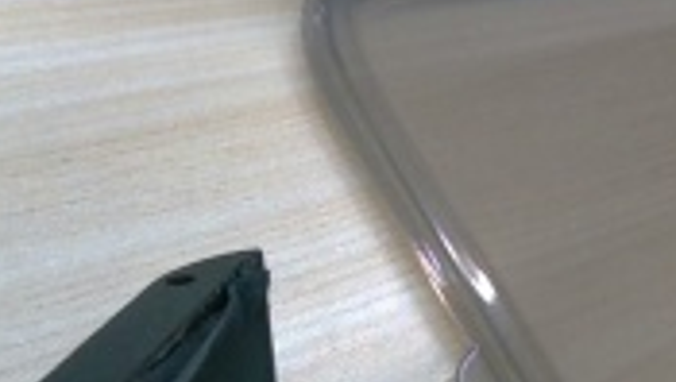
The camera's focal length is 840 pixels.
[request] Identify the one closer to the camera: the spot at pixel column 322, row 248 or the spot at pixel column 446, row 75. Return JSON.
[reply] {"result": "spot at pixel column 322, row 248"}
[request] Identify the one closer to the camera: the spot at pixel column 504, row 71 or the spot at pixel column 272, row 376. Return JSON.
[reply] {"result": "spot at pixel column 272, row 376"}
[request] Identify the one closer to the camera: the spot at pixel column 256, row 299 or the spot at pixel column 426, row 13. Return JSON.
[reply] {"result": "spot at pixel column 256, row 299"}
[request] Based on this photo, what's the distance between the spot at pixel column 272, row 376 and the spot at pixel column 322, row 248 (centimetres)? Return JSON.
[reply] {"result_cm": 6.0}
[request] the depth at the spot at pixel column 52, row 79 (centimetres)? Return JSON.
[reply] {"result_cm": 16.8}
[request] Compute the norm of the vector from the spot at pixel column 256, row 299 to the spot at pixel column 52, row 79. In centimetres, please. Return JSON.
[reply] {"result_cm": 8.7}
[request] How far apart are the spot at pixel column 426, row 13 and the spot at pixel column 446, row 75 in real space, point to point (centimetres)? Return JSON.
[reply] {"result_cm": 1.9}
